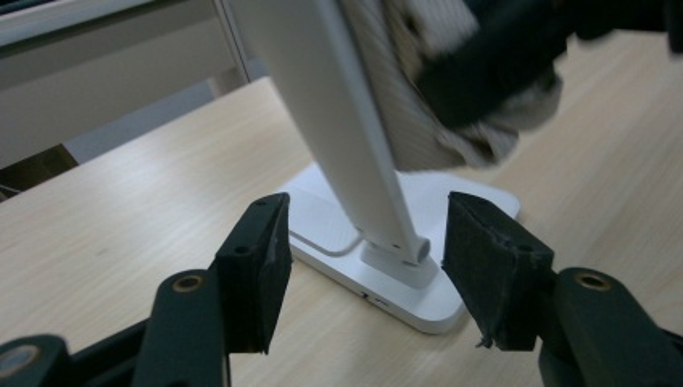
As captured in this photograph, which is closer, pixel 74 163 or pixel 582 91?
pixel 582 91

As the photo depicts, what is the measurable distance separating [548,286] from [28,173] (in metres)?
1.965

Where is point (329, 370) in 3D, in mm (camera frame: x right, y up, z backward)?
(-6, -95, -188)

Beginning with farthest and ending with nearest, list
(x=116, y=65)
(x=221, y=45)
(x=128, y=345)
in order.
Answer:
(x=221, y=45) > (x=116, y=65) > (x=128, y=345)

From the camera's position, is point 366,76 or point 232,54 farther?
point 232,54

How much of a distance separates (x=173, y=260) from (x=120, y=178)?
0.179m

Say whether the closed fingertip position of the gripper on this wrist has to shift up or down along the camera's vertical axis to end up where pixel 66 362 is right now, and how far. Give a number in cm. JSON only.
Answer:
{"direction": "down", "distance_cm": 1.9}

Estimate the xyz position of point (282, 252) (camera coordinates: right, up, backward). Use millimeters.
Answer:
(-15, -15, -91)

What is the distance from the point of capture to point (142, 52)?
1390 mm

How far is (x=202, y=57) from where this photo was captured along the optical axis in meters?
1.554

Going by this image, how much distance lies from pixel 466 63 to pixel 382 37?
0.026 meters

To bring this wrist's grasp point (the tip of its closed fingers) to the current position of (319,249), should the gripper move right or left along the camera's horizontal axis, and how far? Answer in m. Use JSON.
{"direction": "left", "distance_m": 0.024}

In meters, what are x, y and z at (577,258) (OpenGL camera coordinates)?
(0.143, -0.039, -0.210)

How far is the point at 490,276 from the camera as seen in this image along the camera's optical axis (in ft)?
0.255

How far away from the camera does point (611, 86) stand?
344 mm

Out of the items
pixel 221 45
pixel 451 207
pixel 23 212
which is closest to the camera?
pixel 451 207

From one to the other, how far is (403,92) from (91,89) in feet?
5.279

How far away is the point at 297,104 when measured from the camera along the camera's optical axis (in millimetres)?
136

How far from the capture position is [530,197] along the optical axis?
0.834ft

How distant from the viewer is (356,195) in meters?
0.168

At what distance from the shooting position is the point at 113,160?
1.408 ft

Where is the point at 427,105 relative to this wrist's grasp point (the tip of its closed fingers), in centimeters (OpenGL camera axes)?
(1.9, 3.6, -0.1)

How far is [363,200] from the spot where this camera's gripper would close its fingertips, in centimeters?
5.4

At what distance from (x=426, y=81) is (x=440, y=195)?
15.9 centimetres

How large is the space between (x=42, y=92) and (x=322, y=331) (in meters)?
1.549

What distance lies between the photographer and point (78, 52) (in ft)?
4.132

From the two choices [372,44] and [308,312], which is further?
[308,312]
